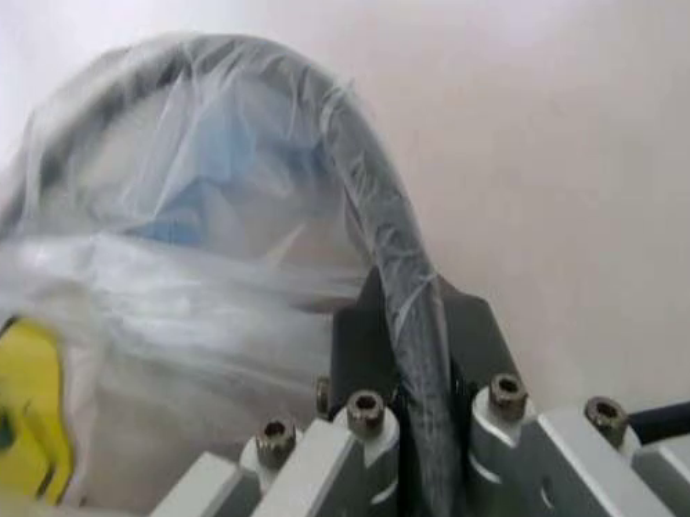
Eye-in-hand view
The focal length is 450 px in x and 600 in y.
Q1. The surface at x=578, y=165 is further than the surface at x=228, y=326 by how much? Measure in centimetres. Leave out the unit.
A1. 21.4

Q2. From the camera, how far is the surface at x=82, y=155? Measure in centimetres. Leave out the unit.
A2. 16.9

Q3. Is the surface at x=517, y=33 located more distant from the camera compared to the surface at x=145, y=382? Return a boolean.
A3. True

Q4. From the camera, how far is the surface at x=152, y=122? Measure in centimetres. Leave out the unit.
A4. 16.1

Q5. Depth estimate for the surface at x=54, y=147, please. Measure in centimetres. Leave out the unit.
A5. 16.8

Q6. How far is the surface at x=54, y=147 located from the surface at x=578, y=165? Measure in centimetres. Leave out the unit.
A6. 36.9

